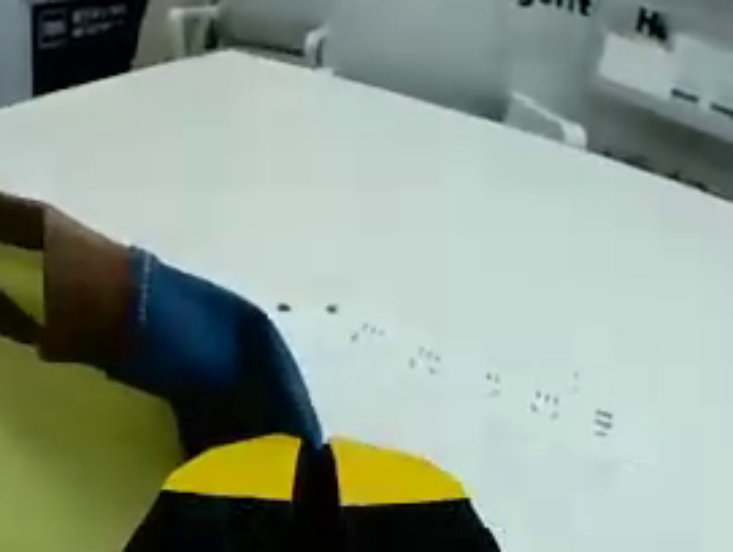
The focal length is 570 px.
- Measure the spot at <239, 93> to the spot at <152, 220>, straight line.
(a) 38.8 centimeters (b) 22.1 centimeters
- (a)
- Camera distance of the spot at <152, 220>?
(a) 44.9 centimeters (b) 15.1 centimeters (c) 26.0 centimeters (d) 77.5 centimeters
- (a)
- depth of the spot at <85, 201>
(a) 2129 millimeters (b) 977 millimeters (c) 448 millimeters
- (c)
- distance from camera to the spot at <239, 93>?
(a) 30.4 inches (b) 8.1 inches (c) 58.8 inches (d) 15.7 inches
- (a)
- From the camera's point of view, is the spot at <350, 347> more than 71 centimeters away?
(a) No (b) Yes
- (a)
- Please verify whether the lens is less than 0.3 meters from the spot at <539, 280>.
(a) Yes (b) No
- (b)
